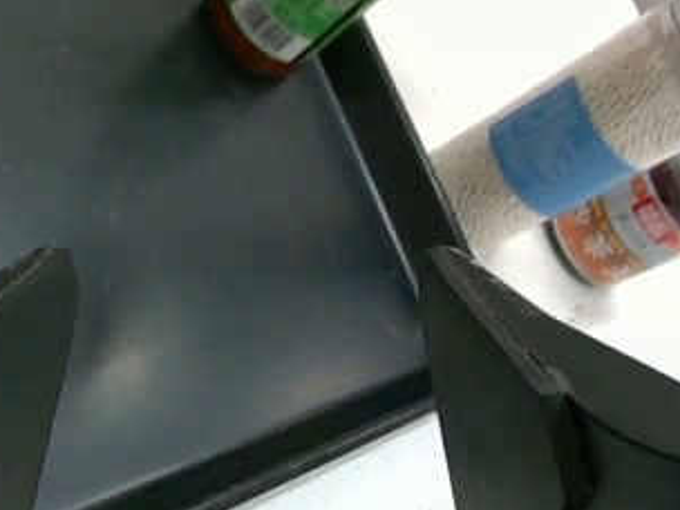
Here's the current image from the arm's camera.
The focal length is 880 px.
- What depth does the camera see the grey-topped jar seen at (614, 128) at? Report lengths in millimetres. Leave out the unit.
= 369
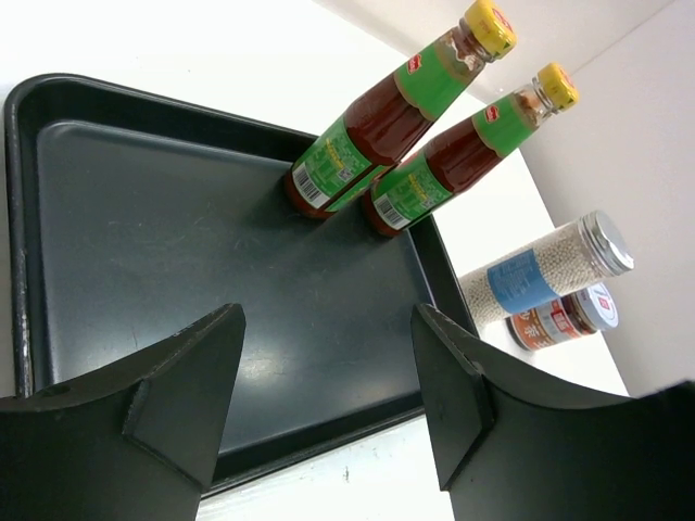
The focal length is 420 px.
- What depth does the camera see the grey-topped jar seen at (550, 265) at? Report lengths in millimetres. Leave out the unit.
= 368
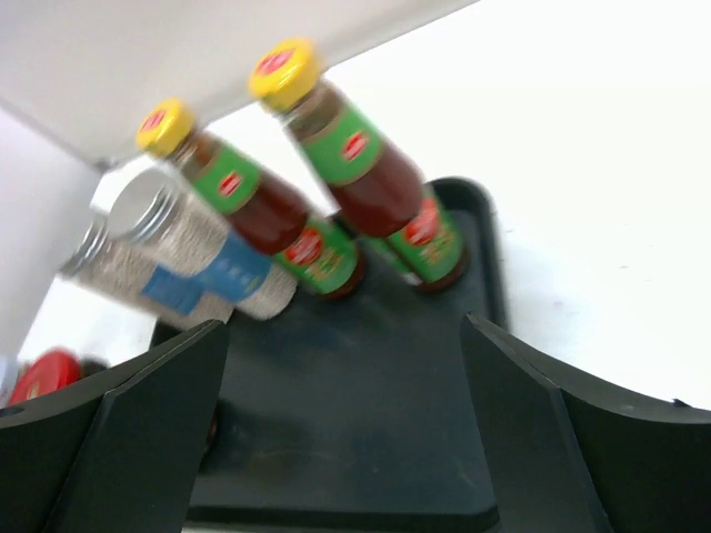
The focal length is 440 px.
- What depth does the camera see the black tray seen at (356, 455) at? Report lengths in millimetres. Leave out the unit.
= 293
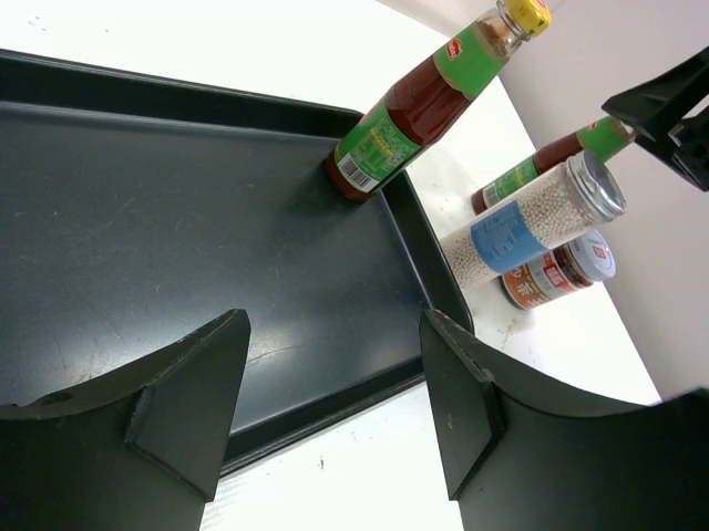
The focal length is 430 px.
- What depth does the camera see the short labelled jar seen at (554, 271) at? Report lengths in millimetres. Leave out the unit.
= 416
